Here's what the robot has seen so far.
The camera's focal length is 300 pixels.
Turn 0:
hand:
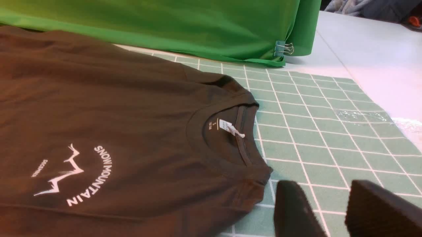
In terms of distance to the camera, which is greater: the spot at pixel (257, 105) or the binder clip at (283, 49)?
The binder clip at (283, 49) is farther.
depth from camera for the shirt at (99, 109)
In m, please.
Approximately 0.377 m.
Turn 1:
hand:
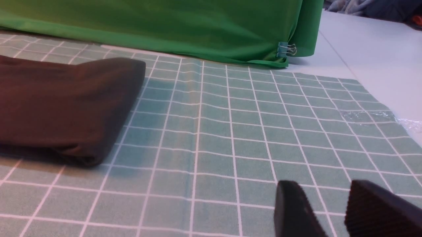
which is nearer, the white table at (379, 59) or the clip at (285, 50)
The clip is nearer the lens.
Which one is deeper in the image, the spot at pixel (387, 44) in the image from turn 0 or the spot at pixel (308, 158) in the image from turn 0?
The spot at pixel (387, 44) in the image from turn 0 is more distant.
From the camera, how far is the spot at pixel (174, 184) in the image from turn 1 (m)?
That's 0.272 m.
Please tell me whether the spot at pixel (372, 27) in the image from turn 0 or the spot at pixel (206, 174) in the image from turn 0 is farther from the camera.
The spot at pixel (372, 27) in the image from turn 0 is the more distant one.
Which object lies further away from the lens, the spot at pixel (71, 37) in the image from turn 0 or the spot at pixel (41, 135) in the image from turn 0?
The spot at pixel (71, 37) in the image from turn 0 lies farther out.
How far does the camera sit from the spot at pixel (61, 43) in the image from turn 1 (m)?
The spot at pixel (61, 43) in the image from turn 1 sits about 0.503 m away.
